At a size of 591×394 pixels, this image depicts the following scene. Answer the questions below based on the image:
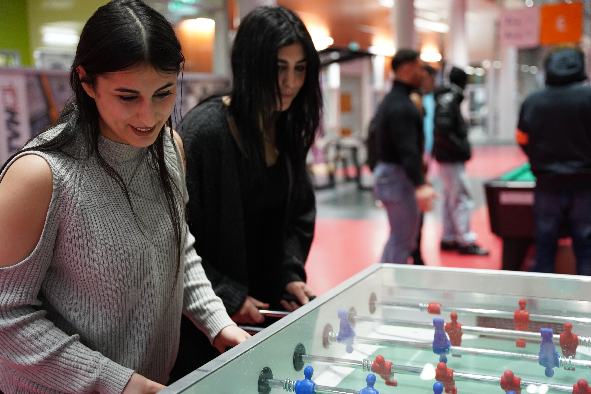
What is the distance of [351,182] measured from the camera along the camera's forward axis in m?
10.7

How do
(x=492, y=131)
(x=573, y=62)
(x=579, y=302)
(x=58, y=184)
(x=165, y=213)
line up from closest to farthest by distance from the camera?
1. (x=58, y=184)
2. (x=165, y=213)
3. (x=579, y=302)
4. (x=573, y=62)
5. (x=492, y=131)

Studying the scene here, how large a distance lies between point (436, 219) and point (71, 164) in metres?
6.32

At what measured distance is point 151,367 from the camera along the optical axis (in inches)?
48.3

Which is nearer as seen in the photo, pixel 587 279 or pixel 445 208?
pixel 587 279

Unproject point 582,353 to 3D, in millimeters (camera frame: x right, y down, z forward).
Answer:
(715, 390, 1333)

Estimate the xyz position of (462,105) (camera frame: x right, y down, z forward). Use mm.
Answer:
(4720, -2573, 15102)

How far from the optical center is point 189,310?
138 centimetres

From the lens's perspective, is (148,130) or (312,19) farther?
(312,19)

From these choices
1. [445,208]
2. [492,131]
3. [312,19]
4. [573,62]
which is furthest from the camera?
[492,131]

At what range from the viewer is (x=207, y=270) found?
159cm

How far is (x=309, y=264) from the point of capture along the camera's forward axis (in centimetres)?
502

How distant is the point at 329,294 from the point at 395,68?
108 inches

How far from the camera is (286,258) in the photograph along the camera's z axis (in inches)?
72.3

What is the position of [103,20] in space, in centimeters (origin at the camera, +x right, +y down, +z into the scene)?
(-36, -33, 101)

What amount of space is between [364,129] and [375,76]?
5.13 feet

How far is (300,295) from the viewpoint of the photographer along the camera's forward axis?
176 centimetres

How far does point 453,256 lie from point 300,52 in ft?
12.6

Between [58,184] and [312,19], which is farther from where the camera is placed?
[312,19]

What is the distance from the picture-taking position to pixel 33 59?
4645 millimetres

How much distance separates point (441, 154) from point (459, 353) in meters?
3.90

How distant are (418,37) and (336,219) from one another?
29.4ft

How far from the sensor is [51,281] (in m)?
1.06
